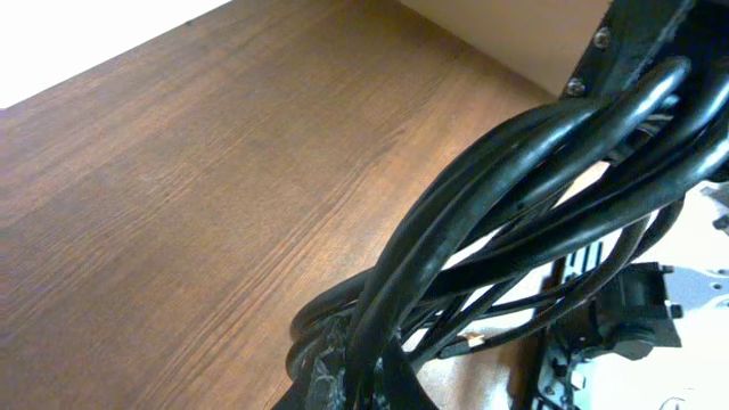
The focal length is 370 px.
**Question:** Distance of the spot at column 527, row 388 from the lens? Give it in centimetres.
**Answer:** 44.9 centimetres

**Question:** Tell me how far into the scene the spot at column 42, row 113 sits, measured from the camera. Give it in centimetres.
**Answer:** 47.7 centimetres

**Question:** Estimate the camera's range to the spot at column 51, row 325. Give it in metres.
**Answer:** 0.361 metres

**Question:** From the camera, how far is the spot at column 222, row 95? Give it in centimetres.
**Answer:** 57.5 centimetres

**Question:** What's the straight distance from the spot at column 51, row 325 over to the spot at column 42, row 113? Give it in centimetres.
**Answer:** 28.8 centimetres

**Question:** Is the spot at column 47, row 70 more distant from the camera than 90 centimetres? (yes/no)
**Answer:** no

